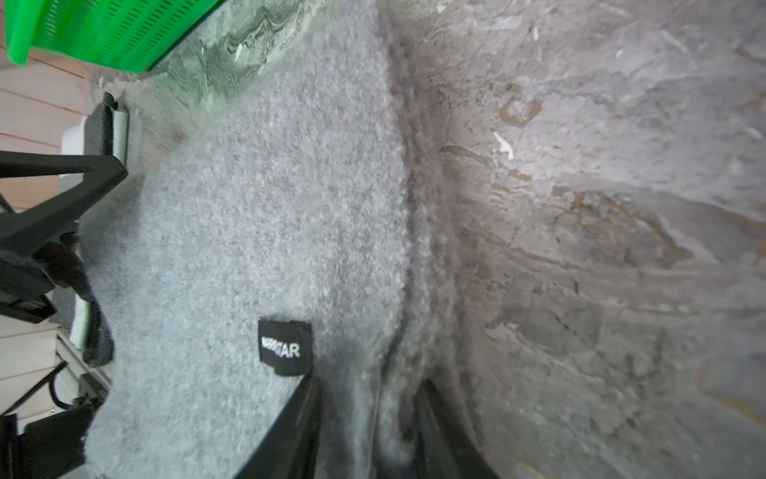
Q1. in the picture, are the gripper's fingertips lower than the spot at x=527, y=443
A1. No.

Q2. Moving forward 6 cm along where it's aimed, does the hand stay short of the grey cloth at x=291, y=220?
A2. no

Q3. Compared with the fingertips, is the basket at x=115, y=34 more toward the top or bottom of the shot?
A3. The basket at x=115, y=34 is closer to the top edge than the fingertips.

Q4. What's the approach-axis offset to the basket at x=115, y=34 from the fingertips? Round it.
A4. I'd say 0.23 m.

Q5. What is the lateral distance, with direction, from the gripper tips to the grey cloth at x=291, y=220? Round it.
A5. Probably 0.03 m left.

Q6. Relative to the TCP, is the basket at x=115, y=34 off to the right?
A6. no

